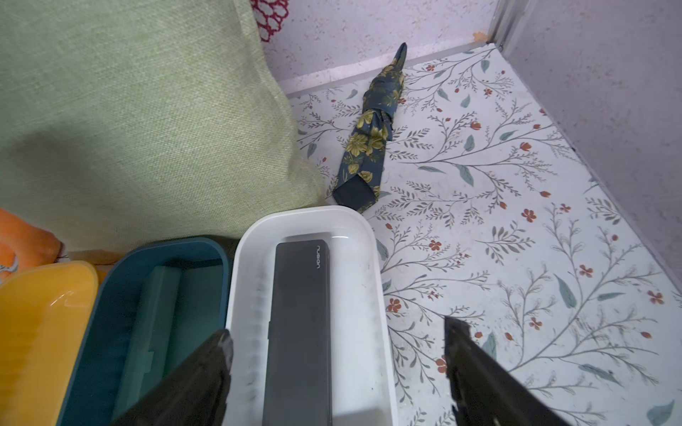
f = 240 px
Input: With the wrist camera held in place, toward which side should the pillow at pixel column 147, row 134 be moved to centre it horizontally in the image?
A) right
B) left
Output: A)
Input: The pillow at pixel column 147, row 134 stays put; if you carried the white tub at pixel column 363, row 391 there, would you move it right or left across the image?
A) right
B) left
Output: B)
Input: To reach the floral umbrella at pixel column 356, row 192, which is stationary, would the pillow at pixel column 147, row 134 move closer to the camera or farther from the camera?
A) farther
B) closer
Output: A)
Input: Would 4 cm of travel straight ahead put the fingertips further forward than the white tub at pixel column 363, row 391?
A) No
B) Yes
Output: A)
Input: With respect to the pillow at pixel column 147, row 134, does the white tub at pixel column 363, row 391 appear down or up in the frame?
A) down
B) up
Output: A)
Input: Seen in the photo, is the floral umbrella at pixel column 356, row 192 positioned left or right of the pillow at pixel column 147, row 134?
A) left
B) right
Output: B)
Input: On screen, relative to the white tub at pixel column 363, row 391, is the floral umbrella at pixel column 356, row 192 up or down?
A) up
B) down
Output: A)
